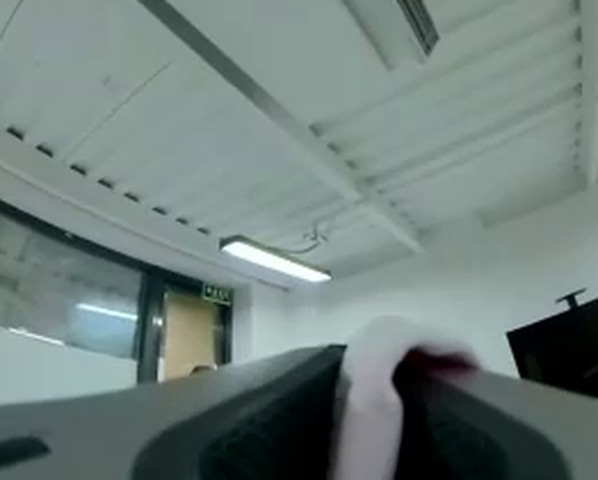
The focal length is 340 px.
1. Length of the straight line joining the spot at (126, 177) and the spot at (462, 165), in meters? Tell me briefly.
My estimate is 2.51 metres.
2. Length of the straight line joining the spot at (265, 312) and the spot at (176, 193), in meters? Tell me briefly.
My estimate is 1.69 metres.
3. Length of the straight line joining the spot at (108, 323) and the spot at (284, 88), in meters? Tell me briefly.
My estimate is 2.52 metres.
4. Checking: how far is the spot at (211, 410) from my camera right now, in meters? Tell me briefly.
It's about 0.08 metres away.
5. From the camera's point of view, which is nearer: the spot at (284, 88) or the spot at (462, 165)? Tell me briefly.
The spot at (284, 88).
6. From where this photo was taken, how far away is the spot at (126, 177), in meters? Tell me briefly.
About 2.41 metres.
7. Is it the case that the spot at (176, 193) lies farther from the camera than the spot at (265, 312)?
no
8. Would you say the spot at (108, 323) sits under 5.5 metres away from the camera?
yes
